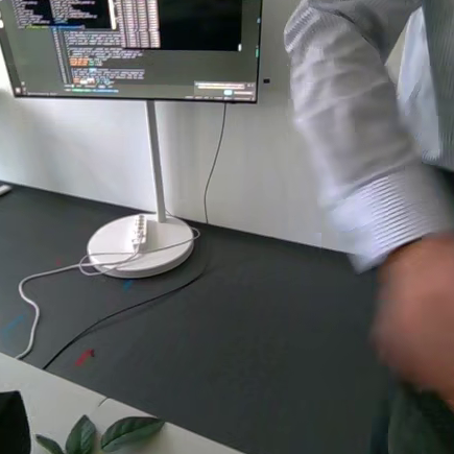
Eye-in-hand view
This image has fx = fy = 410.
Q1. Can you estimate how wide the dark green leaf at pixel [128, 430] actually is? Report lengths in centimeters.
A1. 2.6 cm

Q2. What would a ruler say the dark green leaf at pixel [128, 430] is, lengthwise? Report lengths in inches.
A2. 2.5 in

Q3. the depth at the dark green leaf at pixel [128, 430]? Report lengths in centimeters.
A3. 44.9 cm

